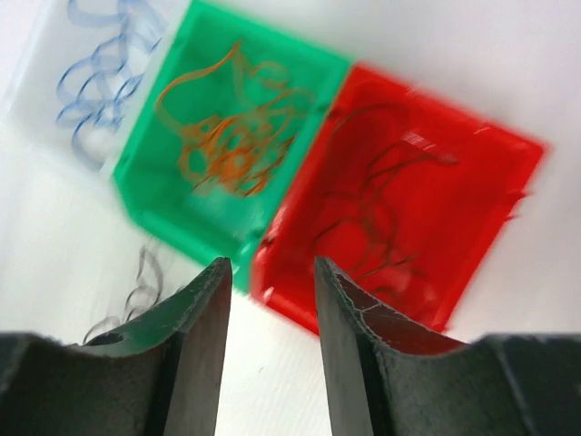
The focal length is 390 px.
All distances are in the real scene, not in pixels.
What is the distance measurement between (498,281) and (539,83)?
0.477ft

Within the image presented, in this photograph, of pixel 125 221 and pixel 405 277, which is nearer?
pixel 405 277

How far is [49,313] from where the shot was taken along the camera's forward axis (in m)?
0.387

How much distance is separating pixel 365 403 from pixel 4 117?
1.573 ft

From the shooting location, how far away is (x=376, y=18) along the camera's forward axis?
1.028ft

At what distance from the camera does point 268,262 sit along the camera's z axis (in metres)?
0.256

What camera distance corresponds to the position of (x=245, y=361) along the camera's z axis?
33.8 centimetres

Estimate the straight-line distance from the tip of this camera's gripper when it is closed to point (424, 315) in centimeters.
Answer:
14.0

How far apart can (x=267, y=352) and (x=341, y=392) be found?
0.845ft

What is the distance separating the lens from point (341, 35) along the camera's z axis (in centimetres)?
31.9

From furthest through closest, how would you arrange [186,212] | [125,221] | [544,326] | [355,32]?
[125,221], [186,212], [355,32], [544,326]

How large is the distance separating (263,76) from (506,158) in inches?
7.61

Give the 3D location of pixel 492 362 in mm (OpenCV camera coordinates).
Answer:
(17, 12, 34)

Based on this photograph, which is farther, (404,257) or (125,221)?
(125,221)

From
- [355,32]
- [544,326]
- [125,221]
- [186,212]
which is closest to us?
[544,326]

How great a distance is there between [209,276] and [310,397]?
248 mm

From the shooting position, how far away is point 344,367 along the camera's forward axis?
84 millimetres

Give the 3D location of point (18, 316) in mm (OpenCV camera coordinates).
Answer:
(-285, 103, 396)

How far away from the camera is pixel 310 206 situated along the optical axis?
0.282 meters

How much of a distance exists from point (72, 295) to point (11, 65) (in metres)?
0.250

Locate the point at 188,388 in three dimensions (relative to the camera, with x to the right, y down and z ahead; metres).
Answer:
(-0.020, 0.033, 0.075)

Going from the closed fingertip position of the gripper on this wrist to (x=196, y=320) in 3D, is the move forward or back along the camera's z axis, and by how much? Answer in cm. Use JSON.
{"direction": "back", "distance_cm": 6.4}

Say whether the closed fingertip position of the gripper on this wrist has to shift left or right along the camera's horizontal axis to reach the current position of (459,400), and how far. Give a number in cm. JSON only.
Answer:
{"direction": "right", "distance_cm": 2.5}

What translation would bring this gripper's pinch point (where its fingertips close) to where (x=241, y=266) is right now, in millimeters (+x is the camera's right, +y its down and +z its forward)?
(-27, 16, 119)

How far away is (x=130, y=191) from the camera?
289 millimetres

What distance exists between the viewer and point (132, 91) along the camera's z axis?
355 millimetres

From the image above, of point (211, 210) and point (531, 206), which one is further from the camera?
point (211, 210)
